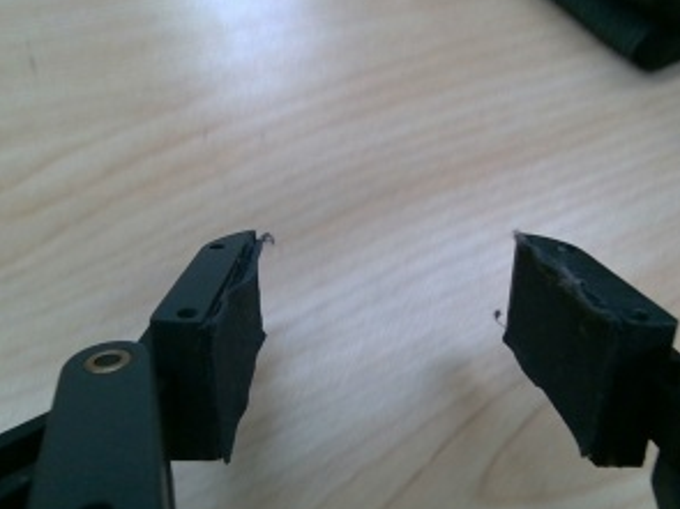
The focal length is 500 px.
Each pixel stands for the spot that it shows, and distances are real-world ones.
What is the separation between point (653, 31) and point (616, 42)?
1.2 centimetres

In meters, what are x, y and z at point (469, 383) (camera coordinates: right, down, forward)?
(0.030, 0.030, 0.117)

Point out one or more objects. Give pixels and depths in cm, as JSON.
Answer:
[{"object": "cloth", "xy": [669, 24], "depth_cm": 17.9}]

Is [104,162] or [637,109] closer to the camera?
[104,162]

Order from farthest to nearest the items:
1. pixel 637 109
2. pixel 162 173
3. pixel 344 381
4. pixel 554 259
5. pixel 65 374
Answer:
1. pixel 637 109
2. pixel 162 173
3. pixel 344 381
4. pixel 554 259
5. pixel 65 374

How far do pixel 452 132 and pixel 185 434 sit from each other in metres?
0.122

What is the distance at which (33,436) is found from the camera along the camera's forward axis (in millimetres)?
63

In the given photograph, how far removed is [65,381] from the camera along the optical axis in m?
0.063

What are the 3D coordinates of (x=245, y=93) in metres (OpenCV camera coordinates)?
(-0.030, -0.052, 0.161)

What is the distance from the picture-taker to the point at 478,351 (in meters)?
0.121

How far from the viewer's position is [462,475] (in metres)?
0.106

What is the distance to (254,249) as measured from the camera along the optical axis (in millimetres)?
94

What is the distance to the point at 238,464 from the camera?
10.5 centimetres

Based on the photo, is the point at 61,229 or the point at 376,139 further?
the point at 376,139

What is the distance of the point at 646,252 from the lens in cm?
13.9

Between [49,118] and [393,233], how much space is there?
10.9 centimetres

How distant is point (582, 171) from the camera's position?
0.153 meters

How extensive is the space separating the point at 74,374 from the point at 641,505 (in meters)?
0.113
